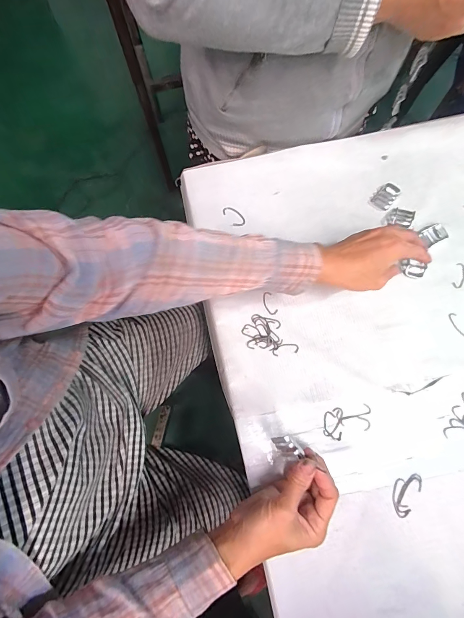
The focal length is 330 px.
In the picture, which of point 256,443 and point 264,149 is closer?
point 256,443

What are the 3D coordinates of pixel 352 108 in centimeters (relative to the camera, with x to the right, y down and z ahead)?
(17.1, -28.4, 46.3)

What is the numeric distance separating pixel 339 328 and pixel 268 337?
9.3 cm

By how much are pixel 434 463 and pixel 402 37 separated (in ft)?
1.646

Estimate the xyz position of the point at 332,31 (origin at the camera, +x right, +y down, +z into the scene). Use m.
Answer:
(0.097, -0.269, 0.316)

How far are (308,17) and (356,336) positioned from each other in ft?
1.113

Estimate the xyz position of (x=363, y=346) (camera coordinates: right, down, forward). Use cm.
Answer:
(16.8, 4.7, 41.6)

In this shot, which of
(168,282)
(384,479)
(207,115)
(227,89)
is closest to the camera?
(168,282)

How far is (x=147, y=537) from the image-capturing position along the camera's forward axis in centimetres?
42.8

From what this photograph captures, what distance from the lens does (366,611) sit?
337 mm

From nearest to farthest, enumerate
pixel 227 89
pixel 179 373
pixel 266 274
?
pixel 266 274
pixel 227 89
pixel 179 373

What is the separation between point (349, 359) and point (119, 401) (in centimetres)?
31.3

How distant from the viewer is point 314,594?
34.6 centimetres

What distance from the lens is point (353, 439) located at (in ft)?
1.268

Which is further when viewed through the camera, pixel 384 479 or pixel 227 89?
pixel 227 89

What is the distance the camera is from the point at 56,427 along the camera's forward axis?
36.1cm

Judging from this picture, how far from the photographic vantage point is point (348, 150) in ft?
1.628

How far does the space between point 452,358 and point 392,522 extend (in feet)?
0.675

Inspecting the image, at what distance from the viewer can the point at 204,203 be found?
1.537 feet

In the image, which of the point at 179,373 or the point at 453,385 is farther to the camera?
the point at 179,373

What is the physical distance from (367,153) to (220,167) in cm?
22.4

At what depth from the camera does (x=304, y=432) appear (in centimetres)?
38.9

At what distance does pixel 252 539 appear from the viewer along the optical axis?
1.006 feet
